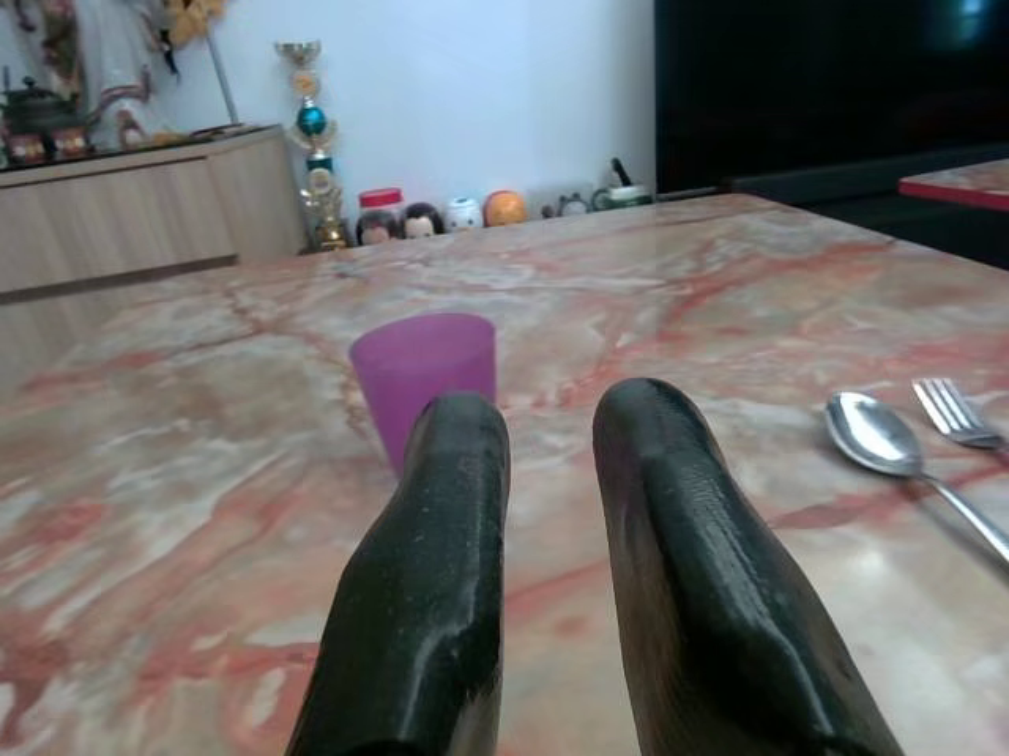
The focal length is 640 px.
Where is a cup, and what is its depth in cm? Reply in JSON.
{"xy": [424, 378], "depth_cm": 29.3}
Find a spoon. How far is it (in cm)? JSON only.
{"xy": [883, 440], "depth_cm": 31.3}
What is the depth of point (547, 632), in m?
0.248
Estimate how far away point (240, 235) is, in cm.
104.3
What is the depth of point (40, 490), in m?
0.400
